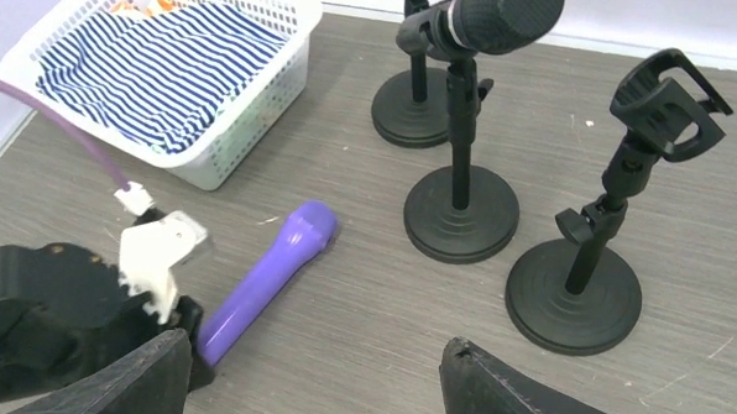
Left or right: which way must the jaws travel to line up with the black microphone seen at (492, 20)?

Right

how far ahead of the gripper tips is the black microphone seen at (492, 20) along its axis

Approx. 19.3cm

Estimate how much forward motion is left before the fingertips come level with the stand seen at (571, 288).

Approx. 20.6cm

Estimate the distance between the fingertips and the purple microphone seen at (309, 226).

Approx. 37.4cm

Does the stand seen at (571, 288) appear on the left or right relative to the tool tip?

Right

